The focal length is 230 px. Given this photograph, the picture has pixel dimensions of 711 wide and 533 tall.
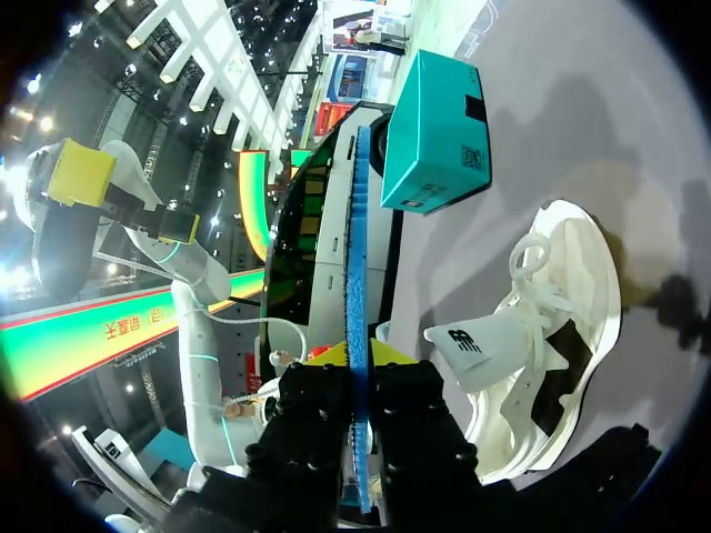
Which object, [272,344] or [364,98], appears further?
[364,98]

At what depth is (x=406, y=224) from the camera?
926mm

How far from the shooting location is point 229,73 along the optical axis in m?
4.352

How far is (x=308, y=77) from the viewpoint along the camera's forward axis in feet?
19.001

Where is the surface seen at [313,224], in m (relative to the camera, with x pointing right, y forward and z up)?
(-0.535, 2.635, 0.349)

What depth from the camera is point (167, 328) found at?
13.548 ft

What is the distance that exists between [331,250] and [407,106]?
7.034ft

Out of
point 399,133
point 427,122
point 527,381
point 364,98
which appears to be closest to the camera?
point 527,381

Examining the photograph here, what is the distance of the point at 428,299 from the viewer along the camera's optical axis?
599mm

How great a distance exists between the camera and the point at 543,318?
0.131 meters

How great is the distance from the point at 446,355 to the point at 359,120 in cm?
310.1

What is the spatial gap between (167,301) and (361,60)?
854.3 centimetres

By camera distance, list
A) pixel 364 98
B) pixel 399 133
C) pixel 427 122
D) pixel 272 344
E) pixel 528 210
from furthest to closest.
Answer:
1. pixel 364 98
2. pixel 272 344
3. pixel 399 133
4. pixel 427 122
5. pixel 528 210

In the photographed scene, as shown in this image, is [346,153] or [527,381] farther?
[346,153]

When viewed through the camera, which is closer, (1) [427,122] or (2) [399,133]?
(1) [427,122]

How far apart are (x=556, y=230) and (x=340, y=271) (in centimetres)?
251.4

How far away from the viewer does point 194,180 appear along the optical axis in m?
4.711

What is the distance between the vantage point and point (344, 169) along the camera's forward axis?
2632 mm

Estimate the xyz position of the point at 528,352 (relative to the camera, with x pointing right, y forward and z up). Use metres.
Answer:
(0.117, 0.124, -0.068)

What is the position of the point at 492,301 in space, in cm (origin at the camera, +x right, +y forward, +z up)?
(20.5, 32.1, -7.2)

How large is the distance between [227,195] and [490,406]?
22.753 feet

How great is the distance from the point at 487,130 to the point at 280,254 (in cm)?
256.9

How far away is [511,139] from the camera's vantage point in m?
0.282
